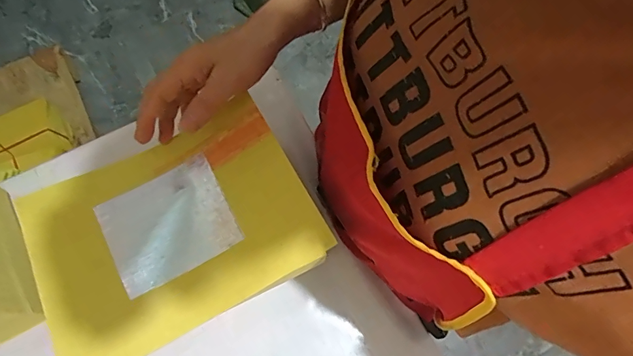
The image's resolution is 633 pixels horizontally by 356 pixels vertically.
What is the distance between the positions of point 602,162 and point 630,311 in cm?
6.3

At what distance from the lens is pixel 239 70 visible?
322 millimetres

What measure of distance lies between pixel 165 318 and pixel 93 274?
71 mm

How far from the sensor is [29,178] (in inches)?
18.51

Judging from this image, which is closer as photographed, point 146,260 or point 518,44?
point 518,44

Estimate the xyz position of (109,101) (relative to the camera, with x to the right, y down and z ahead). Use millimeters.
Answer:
(-761, -280, 1453)

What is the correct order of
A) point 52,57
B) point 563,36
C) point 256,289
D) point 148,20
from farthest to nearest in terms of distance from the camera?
point 148,20
point 52,57
point 256,289
point 563,36

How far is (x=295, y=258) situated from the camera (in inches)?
12.86

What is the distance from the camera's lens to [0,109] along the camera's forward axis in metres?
1.33

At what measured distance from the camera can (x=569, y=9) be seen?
158 mm

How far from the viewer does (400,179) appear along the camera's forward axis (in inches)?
9.61

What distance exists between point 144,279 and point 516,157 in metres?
0.28

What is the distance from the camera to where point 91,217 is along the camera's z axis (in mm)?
336

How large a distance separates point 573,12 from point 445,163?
0.268 ft

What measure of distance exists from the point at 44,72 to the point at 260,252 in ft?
4.62

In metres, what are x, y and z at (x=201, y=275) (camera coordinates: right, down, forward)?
(-0.095, 0.080, 0.328)

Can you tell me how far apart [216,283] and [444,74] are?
0.23m

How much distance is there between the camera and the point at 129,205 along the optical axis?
34.8cm

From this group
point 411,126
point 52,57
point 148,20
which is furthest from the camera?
point 148,20

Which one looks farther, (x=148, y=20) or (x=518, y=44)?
(x=148, y=20)

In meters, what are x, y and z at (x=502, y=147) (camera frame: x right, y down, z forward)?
(0.082, -0.013, 0.191)

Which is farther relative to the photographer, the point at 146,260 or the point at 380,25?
the point at 146,260

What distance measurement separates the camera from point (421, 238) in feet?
0.77
